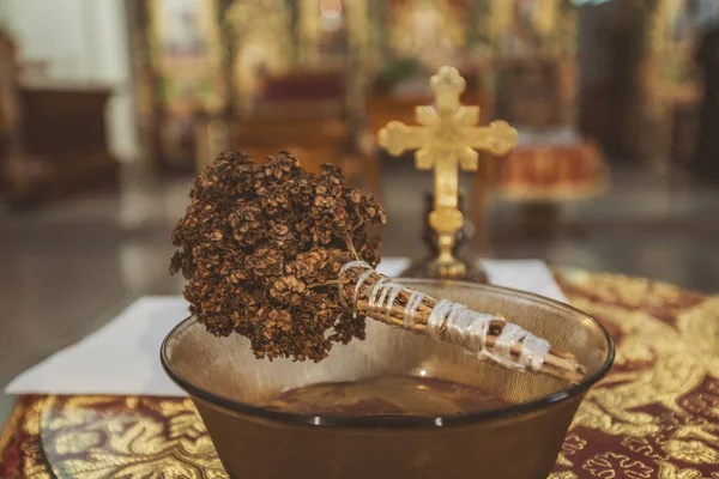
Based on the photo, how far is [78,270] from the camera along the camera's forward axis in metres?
3.29

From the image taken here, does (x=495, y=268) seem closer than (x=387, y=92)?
Yes

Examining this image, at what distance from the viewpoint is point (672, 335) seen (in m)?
0.90

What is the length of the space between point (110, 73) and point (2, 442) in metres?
7.74

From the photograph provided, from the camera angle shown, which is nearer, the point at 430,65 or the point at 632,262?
the point at 632,262

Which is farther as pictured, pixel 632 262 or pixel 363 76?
pixel 363 76

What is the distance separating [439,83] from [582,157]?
2956 mm

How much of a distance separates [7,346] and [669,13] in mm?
7283

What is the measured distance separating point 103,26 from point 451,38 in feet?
13.1

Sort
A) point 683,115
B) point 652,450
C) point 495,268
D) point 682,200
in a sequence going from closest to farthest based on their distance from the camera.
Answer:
point 652,450, point 495,268, point 682,200, point 683,115

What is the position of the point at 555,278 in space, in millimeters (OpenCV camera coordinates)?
(370, 74, 1226)

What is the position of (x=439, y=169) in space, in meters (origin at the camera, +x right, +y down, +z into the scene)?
(0.11, -0.09, 0.85)

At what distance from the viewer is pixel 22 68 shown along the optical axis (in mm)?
5742

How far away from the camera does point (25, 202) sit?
5102 mm

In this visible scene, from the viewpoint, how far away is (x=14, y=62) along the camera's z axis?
205 inches

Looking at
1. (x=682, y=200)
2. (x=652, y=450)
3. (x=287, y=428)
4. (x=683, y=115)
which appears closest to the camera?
(x=287, y=428)

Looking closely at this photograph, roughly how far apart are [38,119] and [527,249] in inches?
167

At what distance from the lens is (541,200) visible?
4051 millimetres

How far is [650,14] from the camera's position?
7309 millimetres

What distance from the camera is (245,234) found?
1.53ft

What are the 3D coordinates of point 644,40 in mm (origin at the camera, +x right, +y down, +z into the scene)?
(3251, -2279, 7406)

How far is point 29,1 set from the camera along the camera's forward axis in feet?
24.4

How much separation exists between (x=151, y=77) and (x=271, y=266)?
741 centimetres
